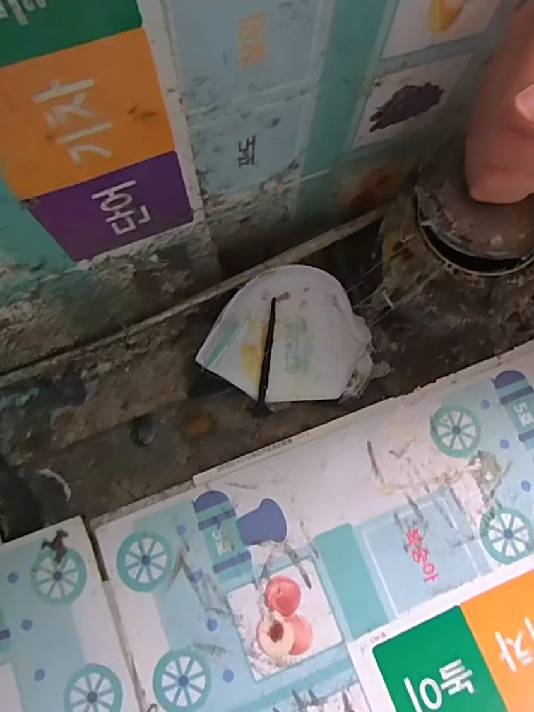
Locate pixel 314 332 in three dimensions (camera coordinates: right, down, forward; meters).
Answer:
(0.037, -0.019, 0.356)

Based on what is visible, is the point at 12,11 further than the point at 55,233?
No

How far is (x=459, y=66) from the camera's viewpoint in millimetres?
282

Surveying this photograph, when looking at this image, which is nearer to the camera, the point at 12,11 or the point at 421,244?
the point at 12,11

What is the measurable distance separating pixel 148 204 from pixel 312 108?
115 millimetres

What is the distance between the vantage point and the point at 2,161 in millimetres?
214

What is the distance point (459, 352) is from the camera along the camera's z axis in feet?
1.239

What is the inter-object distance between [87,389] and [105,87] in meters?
0.243

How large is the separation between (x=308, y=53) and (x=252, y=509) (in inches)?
11.64

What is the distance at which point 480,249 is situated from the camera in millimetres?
258

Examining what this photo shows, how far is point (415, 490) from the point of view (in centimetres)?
35.5

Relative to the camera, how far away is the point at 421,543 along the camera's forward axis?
0.345 meters

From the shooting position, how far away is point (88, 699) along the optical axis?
31.6cm

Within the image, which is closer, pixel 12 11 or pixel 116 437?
pixel 12 11

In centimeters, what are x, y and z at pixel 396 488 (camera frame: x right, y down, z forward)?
(10.1, 10.3, 35.4)

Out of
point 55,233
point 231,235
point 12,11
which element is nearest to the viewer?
point 12,11

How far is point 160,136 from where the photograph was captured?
0.236 m

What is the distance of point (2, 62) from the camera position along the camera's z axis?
173 mm

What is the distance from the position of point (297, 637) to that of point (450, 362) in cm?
24.0

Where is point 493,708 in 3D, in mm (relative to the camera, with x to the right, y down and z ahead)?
(158, 245, 317)

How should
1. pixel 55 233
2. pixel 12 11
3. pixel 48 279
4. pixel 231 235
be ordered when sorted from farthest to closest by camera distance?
pixel 231 235
pixel 48 279
pixel 55 233
pixel 12 11

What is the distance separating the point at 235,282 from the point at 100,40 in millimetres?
199

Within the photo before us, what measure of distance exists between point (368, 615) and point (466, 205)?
0.285m
